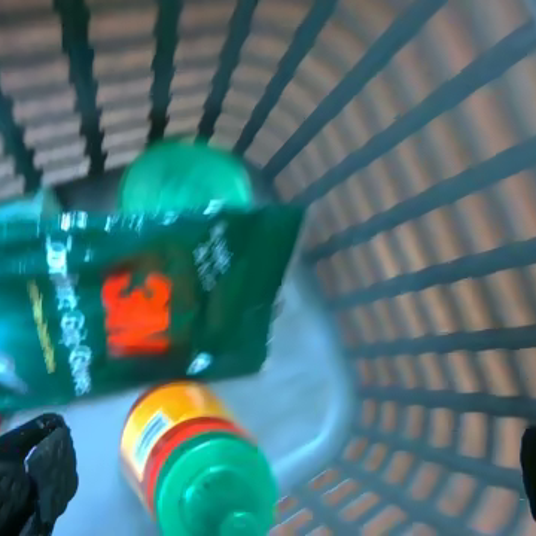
Query: Cutting a taut straight cable from the camera to each object, which object, the round green lid at (186, 182) or the bottle at (201, 462), gets the longer cable?
[A] the round green lid
[B] the bottle
Result: A
Query: If the picture were reflected across its vertical centre line, is the round green lid at (186, 182) then to the left or right of the green packet at (97, 304)?
[A] left
[B] right
Result: A
Query: Would it be a mistake to describe the green packet at (97, 304) as being to the right of the bottle at (201, 462) in this photo?
[A] no
[B] yes
Result: B
Query: If the left half of the photo were blacked out, could you still see the round green lid at (186, 182)?
[A] no
[B] yes
Result: A
Query: Someone ordered these by distance from the lens, farthest first: the round green lid at (186, 182), then the bottle at (201, 462). Is that correct or wrong?
[A] correct
[B] wrong
Result: A
